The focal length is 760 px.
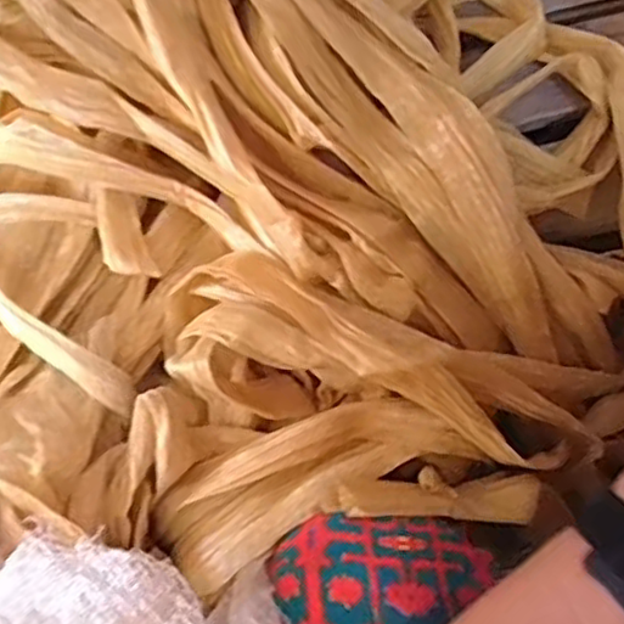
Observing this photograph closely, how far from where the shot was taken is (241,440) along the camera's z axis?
400mm

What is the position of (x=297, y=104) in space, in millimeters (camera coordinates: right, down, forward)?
(-5, -100, 370)

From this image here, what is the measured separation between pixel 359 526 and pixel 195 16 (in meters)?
0.265

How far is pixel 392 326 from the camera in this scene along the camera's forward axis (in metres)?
0.372

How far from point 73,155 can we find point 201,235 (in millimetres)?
73

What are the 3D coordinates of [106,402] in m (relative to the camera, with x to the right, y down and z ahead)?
(-0.098, 0.044, 0.404)

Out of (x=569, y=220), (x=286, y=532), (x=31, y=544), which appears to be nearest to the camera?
(x=31, y=544)

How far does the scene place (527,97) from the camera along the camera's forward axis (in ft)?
1.442

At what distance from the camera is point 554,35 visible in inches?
16.80

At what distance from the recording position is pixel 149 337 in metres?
0.422

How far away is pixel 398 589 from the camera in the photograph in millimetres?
322

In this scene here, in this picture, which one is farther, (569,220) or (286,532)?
(569,220)

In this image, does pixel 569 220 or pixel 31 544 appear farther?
pixel 569 220

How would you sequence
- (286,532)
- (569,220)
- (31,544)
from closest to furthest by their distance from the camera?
(31,544) → (286,532) → (569,220)

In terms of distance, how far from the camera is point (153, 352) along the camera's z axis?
16.59 inches

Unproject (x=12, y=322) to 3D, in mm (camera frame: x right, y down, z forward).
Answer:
(-142, 4, 404)

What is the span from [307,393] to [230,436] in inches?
1.74

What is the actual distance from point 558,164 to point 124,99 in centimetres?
23.3

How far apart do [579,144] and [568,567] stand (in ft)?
0.801

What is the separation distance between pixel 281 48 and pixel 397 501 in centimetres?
22.5

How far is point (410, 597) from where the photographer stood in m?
0.320

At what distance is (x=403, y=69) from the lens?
37.8 cm
